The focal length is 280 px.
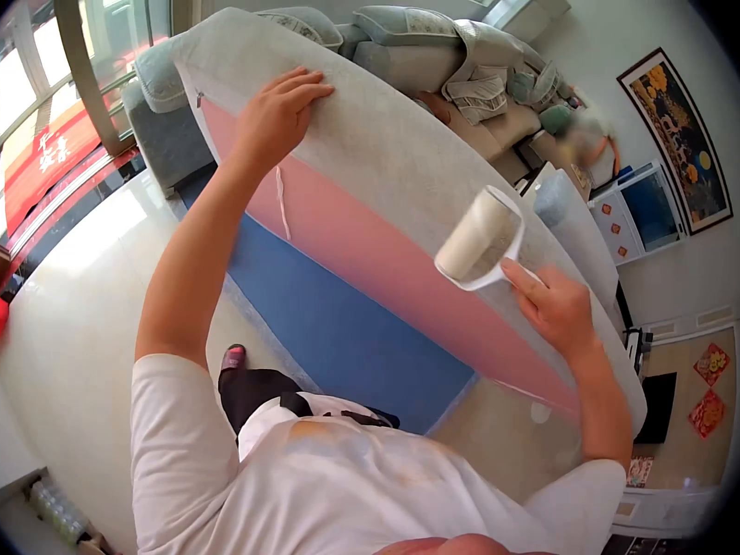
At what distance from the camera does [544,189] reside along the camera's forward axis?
1149 millimetres

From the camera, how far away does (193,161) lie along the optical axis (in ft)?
2.862

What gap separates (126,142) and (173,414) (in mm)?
1699

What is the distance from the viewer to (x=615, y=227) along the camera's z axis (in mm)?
2235

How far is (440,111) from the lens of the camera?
1235mm

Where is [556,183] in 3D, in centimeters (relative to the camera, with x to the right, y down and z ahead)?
(90.9, -45.0, 110.0)

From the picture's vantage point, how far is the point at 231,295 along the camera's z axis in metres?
1.020

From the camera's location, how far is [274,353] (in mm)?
1017

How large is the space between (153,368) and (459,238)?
340 mm

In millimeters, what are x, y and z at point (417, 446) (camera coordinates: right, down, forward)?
(61, 207, 300)

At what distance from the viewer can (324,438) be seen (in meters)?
0.280

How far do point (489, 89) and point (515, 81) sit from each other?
57.7cm

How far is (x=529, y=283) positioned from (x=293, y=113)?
1.004 ft

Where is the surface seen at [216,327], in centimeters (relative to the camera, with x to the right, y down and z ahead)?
(-68.1, 22.4, 111.8)

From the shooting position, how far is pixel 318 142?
0.312 m

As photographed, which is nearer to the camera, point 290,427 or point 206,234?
point 206,234

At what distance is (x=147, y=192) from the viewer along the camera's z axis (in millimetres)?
1546

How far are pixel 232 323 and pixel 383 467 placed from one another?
1034 millimetres

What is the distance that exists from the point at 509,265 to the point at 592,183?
3.048 m
